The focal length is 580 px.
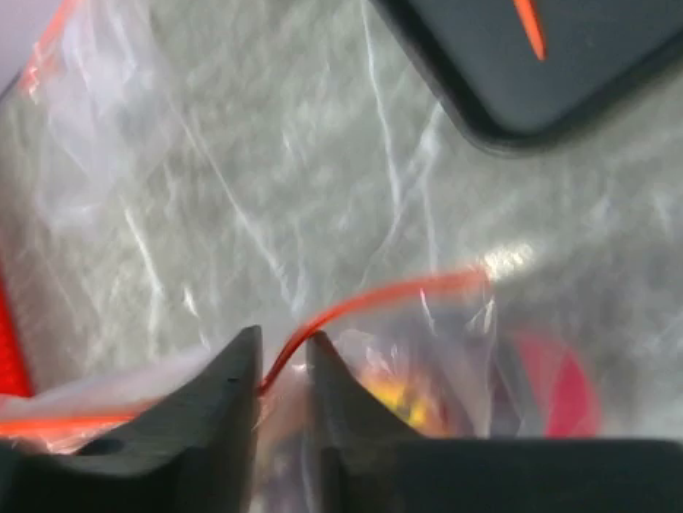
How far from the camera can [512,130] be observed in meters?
0.325

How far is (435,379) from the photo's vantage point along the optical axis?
35.4 centimetres

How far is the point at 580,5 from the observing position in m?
0.309

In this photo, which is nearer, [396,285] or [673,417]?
[673,417]

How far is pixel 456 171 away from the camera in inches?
13.70

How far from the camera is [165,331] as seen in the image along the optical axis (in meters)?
0.480

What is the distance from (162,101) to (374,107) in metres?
0.197

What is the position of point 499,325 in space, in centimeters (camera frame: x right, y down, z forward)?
(9.1, 4.0, 33.7)

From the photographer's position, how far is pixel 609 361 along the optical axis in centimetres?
30.9

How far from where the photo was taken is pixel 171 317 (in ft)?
1.558

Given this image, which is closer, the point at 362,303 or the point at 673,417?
the point at 673,417

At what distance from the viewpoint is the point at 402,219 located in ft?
1.202

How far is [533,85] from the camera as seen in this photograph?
1.055ft

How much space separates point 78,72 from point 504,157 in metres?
0.387

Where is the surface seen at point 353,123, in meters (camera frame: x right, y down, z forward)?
(0.008, -0.087, 0.381)

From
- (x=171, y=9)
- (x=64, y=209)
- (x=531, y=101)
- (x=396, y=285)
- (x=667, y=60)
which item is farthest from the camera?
(x=64, y=209)

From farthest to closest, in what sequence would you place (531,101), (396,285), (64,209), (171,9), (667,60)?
1. (64,209)
2. (171,9)
3. (396,285)
4. (531,101)
5. (667,60)

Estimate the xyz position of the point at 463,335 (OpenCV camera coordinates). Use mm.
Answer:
(72, 47, 345)

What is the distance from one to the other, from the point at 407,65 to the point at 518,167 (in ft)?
0.311

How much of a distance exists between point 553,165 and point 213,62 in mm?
265

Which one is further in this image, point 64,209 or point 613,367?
point 64,209

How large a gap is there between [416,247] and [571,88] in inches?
4.82

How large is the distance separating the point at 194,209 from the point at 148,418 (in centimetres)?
38.6
